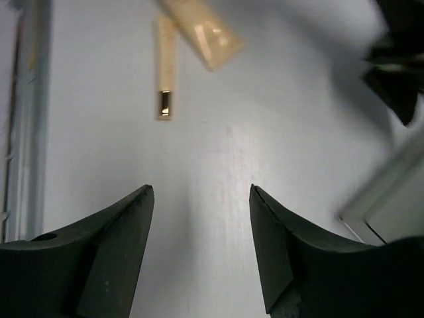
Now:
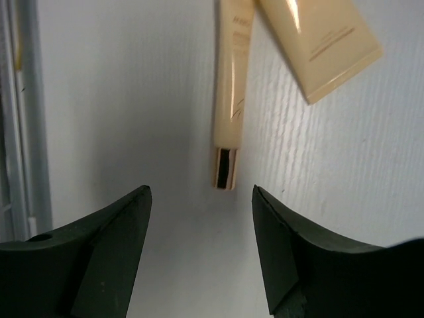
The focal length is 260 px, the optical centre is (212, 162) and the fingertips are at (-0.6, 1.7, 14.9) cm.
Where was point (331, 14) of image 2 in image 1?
[215, 23]
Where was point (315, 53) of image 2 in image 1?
[210, 42]
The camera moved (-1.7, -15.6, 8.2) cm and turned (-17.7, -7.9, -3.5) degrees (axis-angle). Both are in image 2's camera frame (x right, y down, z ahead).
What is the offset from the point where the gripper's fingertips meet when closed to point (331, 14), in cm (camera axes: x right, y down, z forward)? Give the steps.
Match in image 1: (215, 23)
Lens distortion: small
Corrected for the turn = (215, 23) rotated by (17.7, 7.9, 3.5) degrees = (271, -107)
Parallax in y = -107 − 14 = -121 px
Pixels from centre = -107 − 162 = -269 px
Depth = (focal length × move down − pixels from centre × move ahead) ÷ parallax = (260 × (-15.6) − (-269) × 8.2) ÷ (-121) = (-4056 − (-2205.8)) ÷ (-121) = -1850.2 ÷ (-121) = 15.3 cm
Right of the camera ≈ 7.1 cm
Down from the camera ≈ -8.9 cm
Offset = (right, down, depth) − fingertips = (7.1, -8.9, 15.3) − (-0.6, 1.7, 14.9) = (7.7, -10.6, 0.4) cm
Between the fingers? no
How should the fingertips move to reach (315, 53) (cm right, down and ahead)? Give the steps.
Match in image 1: (210, 42)
Lens distortion: small
Corrected for the turn = (210, 42) rotated by (17.7, 7.9, 3.5) degrees = (262, -77)
Parallax in y = -77 − 53 = -130 px
Pixels from centre = -77 − 162 = -239 px
Depth = (focal length × move down − pixels from centre × move ahead) ÷ parallax = (260 × (-15.6) − (-239) × 8.2) ÷ (-130) = (-4056 − (-1959.8)) ÷ (-130) = -2096.2 ÷ (-130) = 16.1 cm
Right of the camera = (x − centre x) × depth ÷ focal length = (315 − 212) × 16.1 ÷ 260 = 6.4 cm
Down from the camera = (y − centre y) × depth ÷ focal length = (53 − 162) × 16.1 ÷ 260 = -6.7 cm
Offset = (right, down, depth) − fingertips = (6.4, -6.7, 16.1) − (-0.6, 1.7, 14.9) = (7.0, -8.4, 1.2) cm
Between the fingers? no
